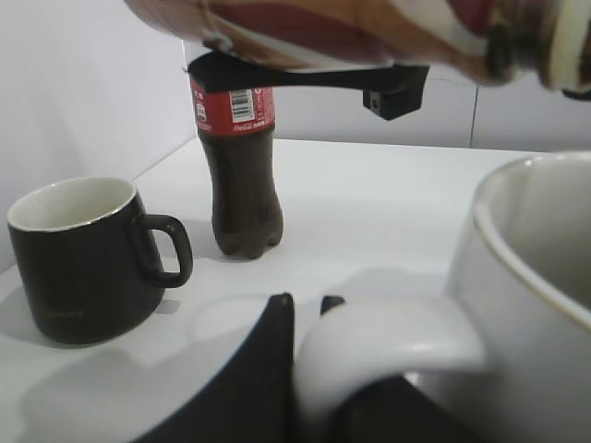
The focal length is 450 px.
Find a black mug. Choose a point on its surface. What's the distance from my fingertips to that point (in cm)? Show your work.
Where the fingertips would meet: at (306, 340), depth: about 12.0 cm
Black mug: at (84, 254), depth: about 28.1 cm
Forward = object depth - fingertip depth = 28.1 - 12.0 = 16.1 cm
Right of the fingertips: about -13.2 cm
Down from the fingertips: about -0.6 cm
Total distance = sqrt(forward^2 + right^2 + down^2) = sqrt(16.1^2 + (-13.2)^2 + (-0.6)^2) = 20.8 cm
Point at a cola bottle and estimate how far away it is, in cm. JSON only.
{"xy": [238, 166], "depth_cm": 34.9}
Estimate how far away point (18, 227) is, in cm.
27.6
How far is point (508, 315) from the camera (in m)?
0.07
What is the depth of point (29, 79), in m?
0.40
